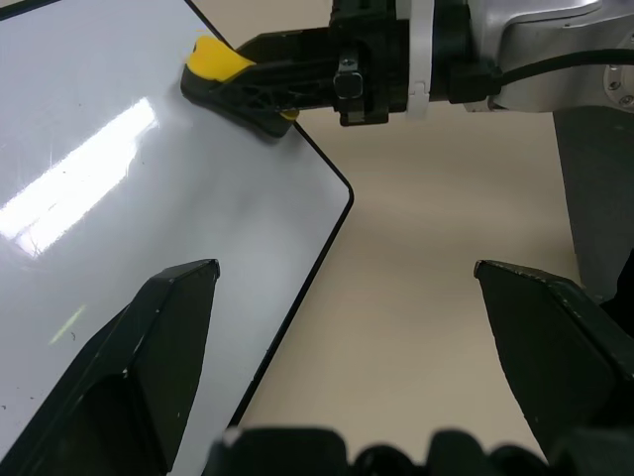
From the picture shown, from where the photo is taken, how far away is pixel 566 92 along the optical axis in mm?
182

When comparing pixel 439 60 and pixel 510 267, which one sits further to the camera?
pixel 439 60

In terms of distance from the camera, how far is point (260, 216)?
8.78 inches

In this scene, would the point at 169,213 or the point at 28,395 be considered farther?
the point at 169,213

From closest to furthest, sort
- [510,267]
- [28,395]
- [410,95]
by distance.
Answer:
[510,267] < [28,395] < [410,95]

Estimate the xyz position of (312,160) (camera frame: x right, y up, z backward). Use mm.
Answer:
(-3, 53, -263)

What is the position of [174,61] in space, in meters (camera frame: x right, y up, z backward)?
(-0.078, 0.098, -0.214)

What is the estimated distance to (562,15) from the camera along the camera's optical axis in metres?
0.168

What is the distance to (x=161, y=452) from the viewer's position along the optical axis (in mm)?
66

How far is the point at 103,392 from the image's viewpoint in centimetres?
5.8

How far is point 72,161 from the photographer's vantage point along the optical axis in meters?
0.166

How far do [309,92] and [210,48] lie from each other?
6.2 centimetres

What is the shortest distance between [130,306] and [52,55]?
16.4 cm

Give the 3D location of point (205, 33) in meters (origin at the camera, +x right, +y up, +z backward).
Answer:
(-0.067, 0.124, -0.233)

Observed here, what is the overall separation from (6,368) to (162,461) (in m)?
0.104

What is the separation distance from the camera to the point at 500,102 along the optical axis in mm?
192

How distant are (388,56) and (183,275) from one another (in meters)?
0.148

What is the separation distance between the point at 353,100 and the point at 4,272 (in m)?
0.160

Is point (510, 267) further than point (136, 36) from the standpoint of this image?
No

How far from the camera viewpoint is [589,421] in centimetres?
6.4

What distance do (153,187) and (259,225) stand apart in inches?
2.35

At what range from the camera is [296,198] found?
24.5 centimetres

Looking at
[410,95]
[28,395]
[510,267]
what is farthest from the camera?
[410,95]
